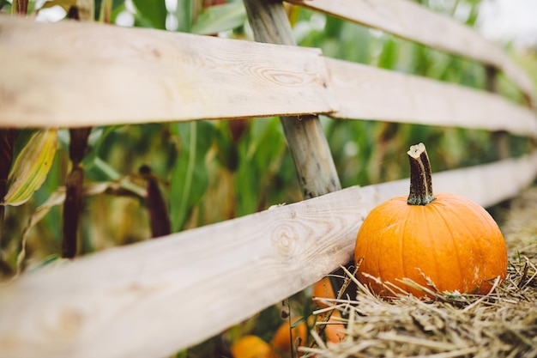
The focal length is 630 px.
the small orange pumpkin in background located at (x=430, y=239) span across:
7.7in
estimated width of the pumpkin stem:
1.1in
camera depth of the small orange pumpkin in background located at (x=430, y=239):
32.0in
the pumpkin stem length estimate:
3.2in
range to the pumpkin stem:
33.6in
